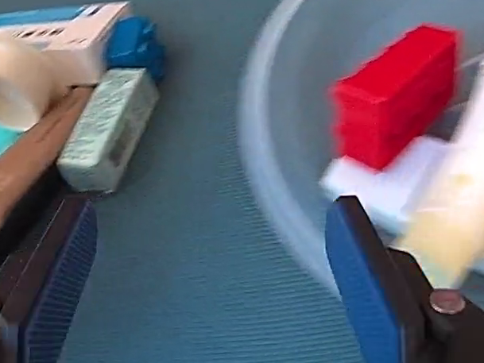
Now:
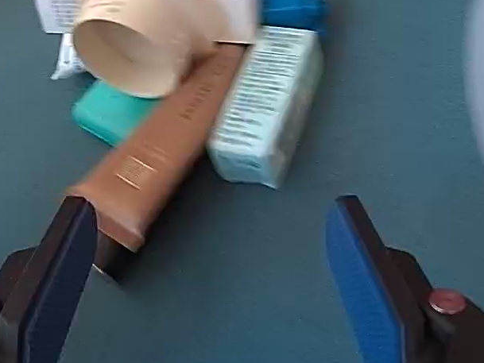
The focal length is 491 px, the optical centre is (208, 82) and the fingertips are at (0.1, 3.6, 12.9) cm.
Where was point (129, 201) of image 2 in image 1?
out of view
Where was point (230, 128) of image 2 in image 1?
[73, 147]
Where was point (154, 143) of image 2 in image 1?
[16, 162]
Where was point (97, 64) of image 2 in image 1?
out of view
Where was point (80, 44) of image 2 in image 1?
out of view
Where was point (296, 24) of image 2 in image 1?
[131, 65]
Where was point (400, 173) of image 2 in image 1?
[207, 175]
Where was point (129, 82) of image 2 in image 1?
[6, 119]
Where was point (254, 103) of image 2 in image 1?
[92, 127]
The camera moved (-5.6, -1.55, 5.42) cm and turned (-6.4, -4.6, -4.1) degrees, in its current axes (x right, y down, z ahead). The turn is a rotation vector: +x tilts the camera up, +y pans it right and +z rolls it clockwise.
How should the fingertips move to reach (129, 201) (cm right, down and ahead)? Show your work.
In image 1: out of view, so can't triangulate
Depth by eye ~ 16.1 cm
Right of the camera = (x - centre x) * depth / focal length = (129 - 208) * 16.1 / 491 = -2.6 cm
Down from the camera = (y - centre y) * depth / focal length = (201 - 82) * 16.1 / 491 = 3.9 cm
From the fingertips = (right, down, depth) - fingertips = (-2.6, 3.9, 16.1) - (0.1, 3.6, 12.9) = (-2.7, 0.3, 3.2) cm
Between the fingers? no
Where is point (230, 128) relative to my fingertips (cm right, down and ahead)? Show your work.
In image 1: (73, 147)
Lens distortion: small
Corrected for the turn = (73, 147) rotated by (6.4, 4.6, 4.1) degrees = (113, 83)
Disparity in x = 113 - 230 = -117 px
Pixels from centre = 113 - 208 = -95 px
Depth = (focal length * move right - pixels from centre * move ahead) / disparity = (491 * (-5.6) - (-95) * 5.42) / (-117) = (-2749.6 - (-514.9)) / (-117) = -2234.7 / (-117) = 19.1 cm
Right of the camera = (x - centre x) * depth / focal length = (230 - 208) * 19.1 / 491 = 0.9 cm
Down from the camera = (y - centre y) * depth / focal length = (128 - 82) * 19.1 / 491 = 1.8 cm
From the fingertips = (right, down, depth) - fingertips = (0.9, 1.8, 19.1) - (0.1, 3.6, 12.9) = (0.8, -1.8, 6.2) cm
Between the fingers? no
